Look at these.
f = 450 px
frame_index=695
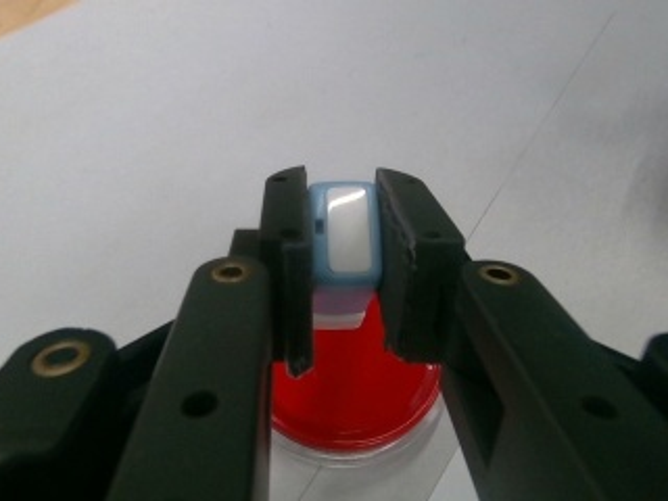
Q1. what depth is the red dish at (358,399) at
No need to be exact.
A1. 151 millimetres, roughly.

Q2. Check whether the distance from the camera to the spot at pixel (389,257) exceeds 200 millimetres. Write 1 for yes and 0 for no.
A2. 0

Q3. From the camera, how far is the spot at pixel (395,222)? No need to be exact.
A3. Roughly 93 millimetres.

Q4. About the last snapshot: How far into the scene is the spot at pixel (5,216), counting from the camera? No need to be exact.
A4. It's 193 millimetres away.

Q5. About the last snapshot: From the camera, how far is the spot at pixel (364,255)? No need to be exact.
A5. Roughly 101 millimetres.

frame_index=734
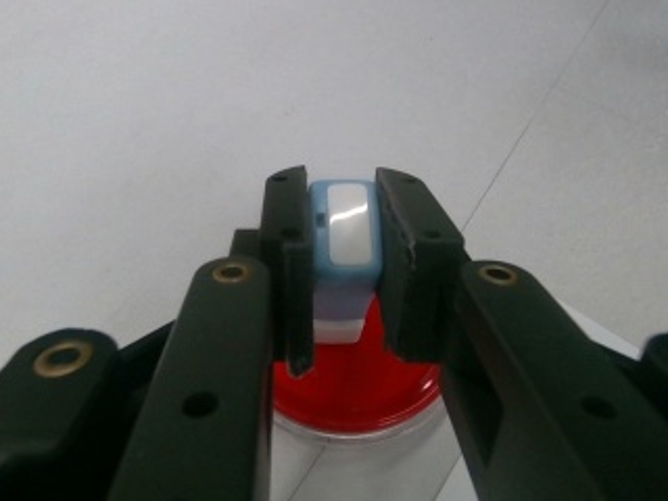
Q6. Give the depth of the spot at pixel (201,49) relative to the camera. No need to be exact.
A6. 207 millimetres, roughly.

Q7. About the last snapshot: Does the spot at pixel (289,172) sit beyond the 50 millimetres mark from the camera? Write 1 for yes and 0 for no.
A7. 1

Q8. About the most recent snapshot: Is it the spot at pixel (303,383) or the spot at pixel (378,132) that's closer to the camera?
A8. The spot at pixel (303,383) is in front.

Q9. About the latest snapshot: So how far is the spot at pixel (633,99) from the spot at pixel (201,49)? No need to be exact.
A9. I get 197 millimetres.

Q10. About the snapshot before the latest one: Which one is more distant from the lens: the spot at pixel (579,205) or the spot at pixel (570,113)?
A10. The spot at pixel (570,113), it's more distant.

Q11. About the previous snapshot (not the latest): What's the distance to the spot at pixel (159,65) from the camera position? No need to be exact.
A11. Approximately 260 millimetres.

